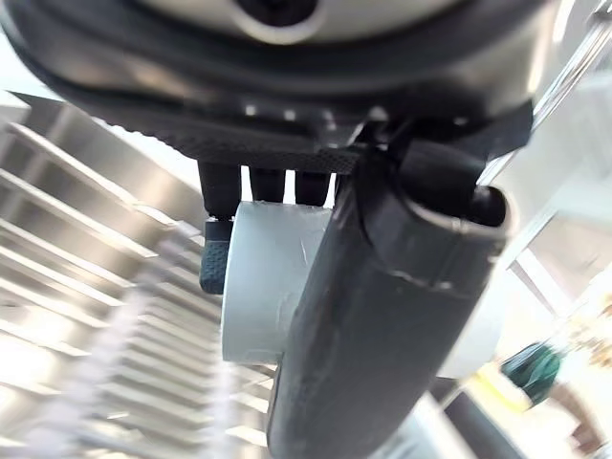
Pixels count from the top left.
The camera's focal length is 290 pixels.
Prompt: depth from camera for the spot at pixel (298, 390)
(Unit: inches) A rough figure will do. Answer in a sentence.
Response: The camera is separated from the spot at pixel (298, 390) by 3 in.

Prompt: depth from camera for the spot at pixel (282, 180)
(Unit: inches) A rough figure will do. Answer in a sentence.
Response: The camera is separated from the spot at pixel (282, 180) by 5 in.

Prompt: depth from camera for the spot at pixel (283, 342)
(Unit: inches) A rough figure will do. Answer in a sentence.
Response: The camera is separated from the spot at pixel (283, 342) by 4 in.

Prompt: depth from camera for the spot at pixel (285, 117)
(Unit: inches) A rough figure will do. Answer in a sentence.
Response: The camera is separated from the spot at pixel (285, 117) by 2 in.

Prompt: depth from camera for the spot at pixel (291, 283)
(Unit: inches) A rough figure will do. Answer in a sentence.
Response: The camera is separated from the spot at pixel (291, 283) by 4 in.

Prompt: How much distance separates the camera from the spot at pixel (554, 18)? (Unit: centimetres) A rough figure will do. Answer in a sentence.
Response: The camera is separated from the spot at pixel (554, 18) by 4 cm.

